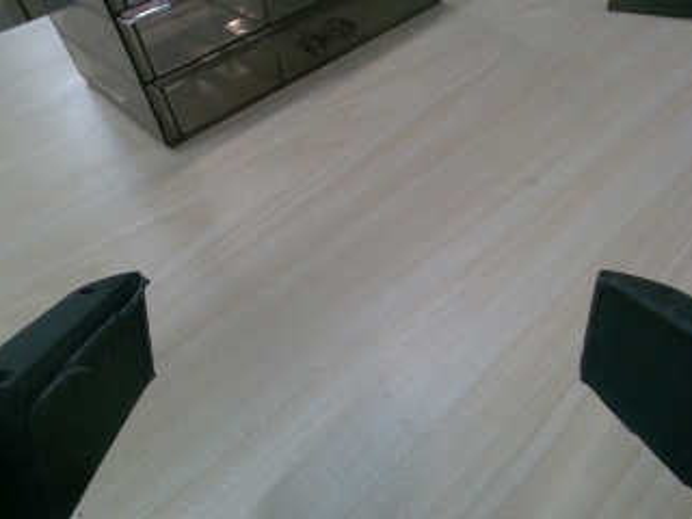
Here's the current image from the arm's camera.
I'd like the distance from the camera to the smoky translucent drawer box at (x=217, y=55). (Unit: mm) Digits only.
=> 243
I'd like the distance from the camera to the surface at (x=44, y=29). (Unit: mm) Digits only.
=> 379
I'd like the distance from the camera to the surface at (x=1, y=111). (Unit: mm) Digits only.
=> 293
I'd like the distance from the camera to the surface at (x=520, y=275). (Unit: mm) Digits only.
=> 178
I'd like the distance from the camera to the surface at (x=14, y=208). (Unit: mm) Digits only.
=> 227
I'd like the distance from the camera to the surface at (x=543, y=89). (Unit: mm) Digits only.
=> 259
